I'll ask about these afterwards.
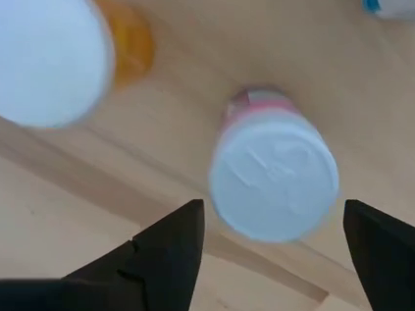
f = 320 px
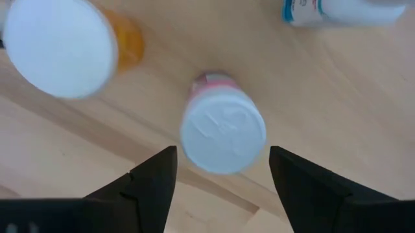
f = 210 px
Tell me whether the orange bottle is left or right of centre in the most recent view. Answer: Left
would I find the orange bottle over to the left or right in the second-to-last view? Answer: Left
